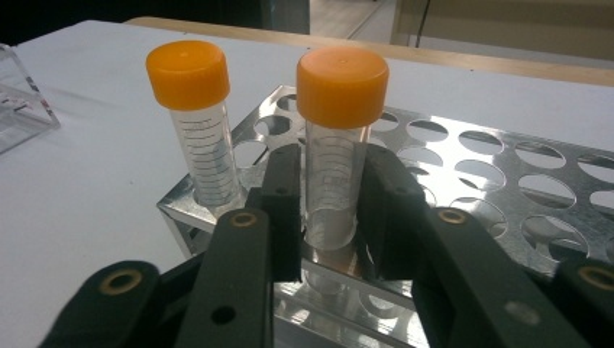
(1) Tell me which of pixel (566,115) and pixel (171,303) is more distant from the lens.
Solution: Pixel (566,115).
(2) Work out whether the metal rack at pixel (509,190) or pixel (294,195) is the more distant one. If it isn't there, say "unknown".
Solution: The metal rack at pixel (509,190).
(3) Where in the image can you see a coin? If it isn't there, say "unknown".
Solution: unknown
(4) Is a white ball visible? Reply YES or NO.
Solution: NO.
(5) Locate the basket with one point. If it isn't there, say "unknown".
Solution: unknown
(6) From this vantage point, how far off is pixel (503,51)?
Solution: 135.2cm.
